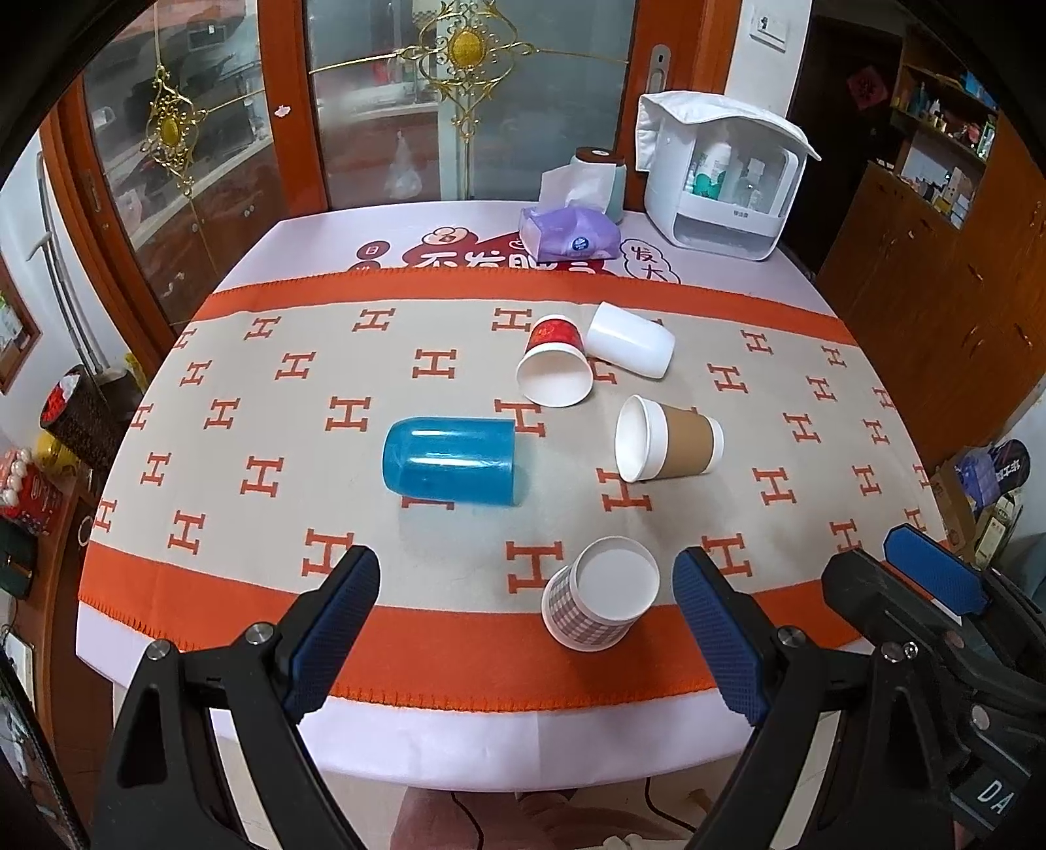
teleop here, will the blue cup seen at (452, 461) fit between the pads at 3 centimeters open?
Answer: no
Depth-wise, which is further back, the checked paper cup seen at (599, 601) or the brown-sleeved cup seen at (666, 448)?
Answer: the brown-sleeved cup
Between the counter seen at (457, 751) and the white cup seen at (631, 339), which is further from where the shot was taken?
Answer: the white cup
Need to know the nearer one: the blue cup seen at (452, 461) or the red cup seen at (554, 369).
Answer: the blue cup
